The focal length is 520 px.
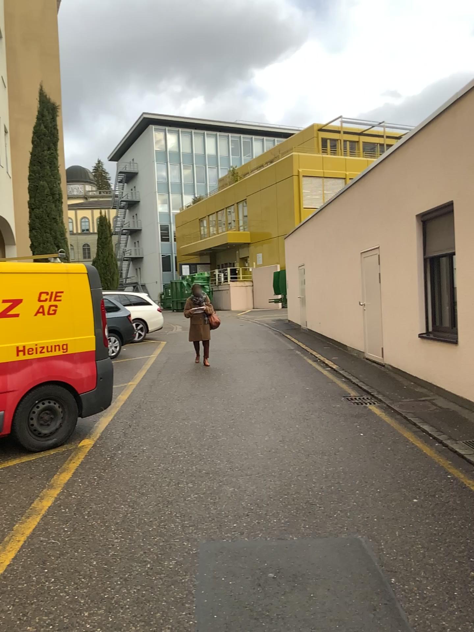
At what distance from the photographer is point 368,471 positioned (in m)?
4.35

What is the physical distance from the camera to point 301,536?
3330mm

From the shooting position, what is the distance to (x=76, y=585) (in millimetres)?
2814

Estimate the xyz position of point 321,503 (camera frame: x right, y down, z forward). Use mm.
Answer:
(614, 1404, 3783)

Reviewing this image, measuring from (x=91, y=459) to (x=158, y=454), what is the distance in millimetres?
610

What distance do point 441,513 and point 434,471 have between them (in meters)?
0.76

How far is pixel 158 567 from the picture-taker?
2959mm

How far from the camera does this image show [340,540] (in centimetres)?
314

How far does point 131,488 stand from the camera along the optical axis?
4.08m

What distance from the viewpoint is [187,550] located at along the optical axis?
3.14 metres

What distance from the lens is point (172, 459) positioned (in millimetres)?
4691

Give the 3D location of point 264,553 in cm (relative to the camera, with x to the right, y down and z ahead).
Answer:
(16, 142, 305)

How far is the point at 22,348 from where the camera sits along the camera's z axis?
16.4ft

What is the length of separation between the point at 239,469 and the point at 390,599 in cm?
193

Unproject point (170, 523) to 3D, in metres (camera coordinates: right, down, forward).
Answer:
(-0.44, 1.43, 3.49)
